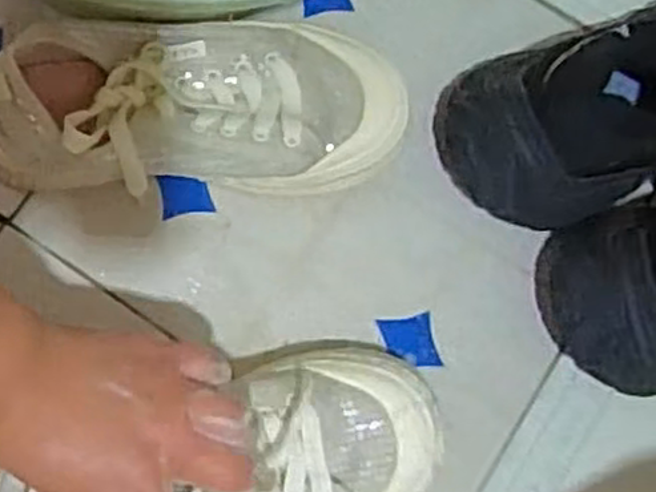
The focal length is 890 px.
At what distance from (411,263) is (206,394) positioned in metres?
0.198

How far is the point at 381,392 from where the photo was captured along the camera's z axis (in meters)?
0.480

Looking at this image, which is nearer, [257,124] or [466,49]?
[257,124]

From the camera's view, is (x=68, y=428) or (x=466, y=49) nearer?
(x=68, y=428)

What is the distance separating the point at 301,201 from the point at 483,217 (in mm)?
107

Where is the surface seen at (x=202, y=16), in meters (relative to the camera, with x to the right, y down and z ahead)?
(-0.070, -0.129, 0.496)

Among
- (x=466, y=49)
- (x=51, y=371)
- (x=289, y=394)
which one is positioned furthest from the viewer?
(x=466, y=49)

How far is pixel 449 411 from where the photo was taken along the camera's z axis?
1.781 feet

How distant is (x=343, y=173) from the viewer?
1.661ft

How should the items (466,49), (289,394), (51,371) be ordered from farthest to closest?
(466,49) > (289,394) > (51,371)

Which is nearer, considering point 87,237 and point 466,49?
point 87,237

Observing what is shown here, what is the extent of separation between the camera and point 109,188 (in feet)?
1.660

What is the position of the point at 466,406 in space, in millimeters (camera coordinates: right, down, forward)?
(72, 89, 546)

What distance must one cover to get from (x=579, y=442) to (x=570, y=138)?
17.4cm

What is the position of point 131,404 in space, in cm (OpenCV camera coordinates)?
(-8.2, 6.6, 36.8)

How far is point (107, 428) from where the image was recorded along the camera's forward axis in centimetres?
35.9

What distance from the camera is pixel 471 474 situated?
53.7cm

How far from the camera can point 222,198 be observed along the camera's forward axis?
522mm

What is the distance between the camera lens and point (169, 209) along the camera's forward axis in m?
0.515

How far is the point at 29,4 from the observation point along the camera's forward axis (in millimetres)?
506

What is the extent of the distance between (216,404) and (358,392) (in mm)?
112

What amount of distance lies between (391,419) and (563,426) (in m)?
0.127

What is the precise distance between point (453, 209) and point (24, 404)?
0.298m
